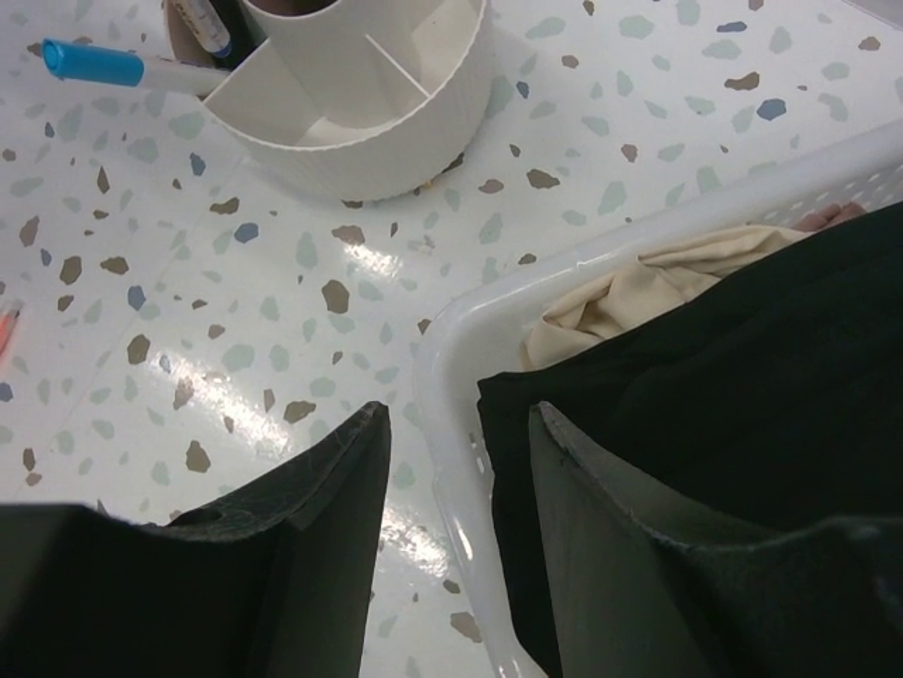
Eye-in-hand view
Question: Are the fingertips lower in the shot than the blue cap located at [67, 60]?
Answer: Yes

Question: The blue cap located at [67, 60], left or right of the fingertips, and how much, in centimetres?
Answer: Left: 13.7 centimetres

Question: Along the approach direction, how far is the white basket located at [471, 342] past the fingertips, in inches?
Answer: 2.3 inches

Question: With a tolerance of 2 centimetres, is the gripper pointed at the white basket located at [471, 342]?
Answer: No

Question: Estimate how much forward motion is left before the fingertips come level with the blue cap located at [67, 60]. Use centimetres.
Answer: 11.7 centimetres

